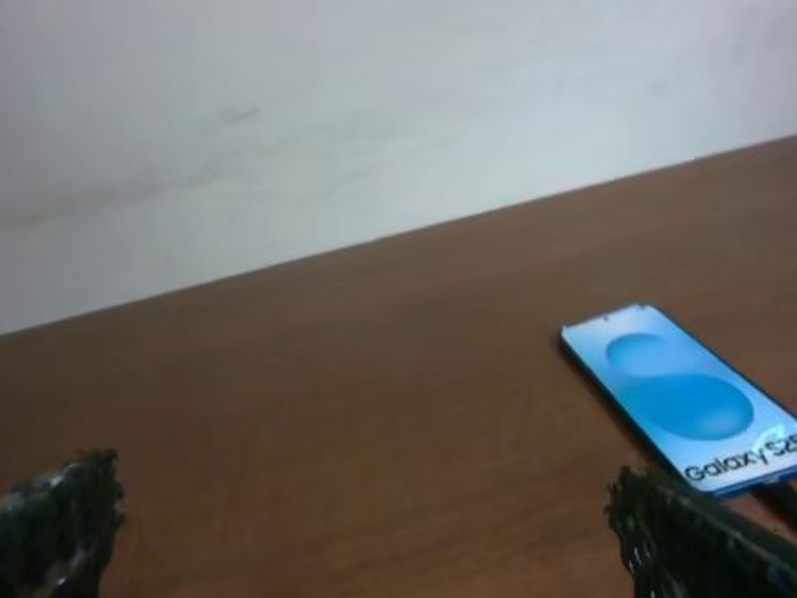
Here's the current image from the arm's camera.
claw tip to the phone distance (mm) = 275
